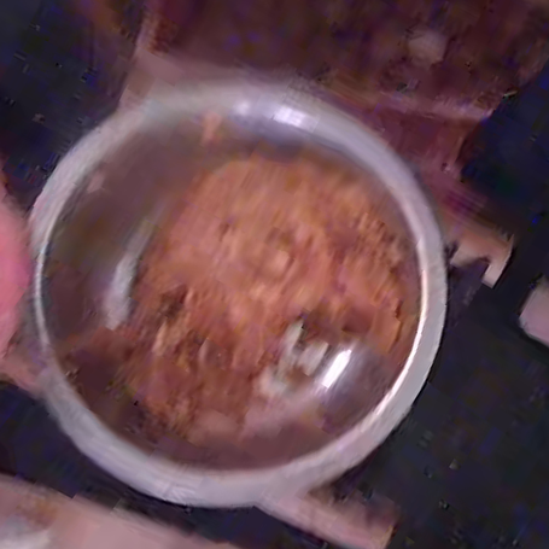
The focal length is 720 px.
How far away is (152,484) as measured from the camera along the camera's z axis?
44.9 centimetres

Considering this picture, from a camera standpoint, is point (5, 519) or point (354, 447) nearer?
point (354, 447)

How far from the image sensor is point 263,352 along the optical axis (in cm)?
51.3

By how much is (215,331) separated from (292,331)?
0.195 ft

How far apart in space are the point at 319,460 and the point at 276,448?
0.04 metres

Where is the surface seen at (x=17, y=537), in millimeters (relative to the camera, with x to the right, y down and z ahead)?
(-180, 185, 520)

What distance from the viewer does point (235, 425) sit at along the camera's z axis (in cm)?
48.9

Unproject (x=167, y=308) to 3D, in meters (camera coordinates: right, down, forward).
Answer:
(-0.073, 0.023, 0.501)

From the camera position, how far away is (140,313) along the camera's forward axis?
1.622 feet

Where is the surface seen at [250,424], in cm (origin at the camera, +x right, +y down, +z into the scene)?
(-1.6, 10.2, 49.3)

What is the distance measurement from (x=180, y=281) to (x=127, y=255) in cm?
4.0

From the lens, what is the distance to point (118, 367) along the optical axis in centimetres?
47.6

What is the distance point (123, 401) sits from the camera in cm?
46.7

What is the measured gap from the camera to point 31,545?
0.52 meters

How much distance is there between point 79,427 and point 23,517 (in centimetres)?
12.9

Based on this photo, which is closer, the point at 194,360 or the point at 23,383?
the point at 23,383

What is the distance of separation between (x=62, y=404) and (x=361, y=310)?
0.675ft

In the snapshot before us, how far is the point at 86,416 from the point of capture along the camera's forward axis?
0.45 meters

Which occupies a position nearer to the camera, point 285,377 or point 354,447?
point 354,447

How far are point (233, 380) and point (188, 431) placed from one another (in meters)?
0.05

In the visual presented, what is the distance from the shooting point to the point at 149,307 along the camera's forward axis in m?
0.50
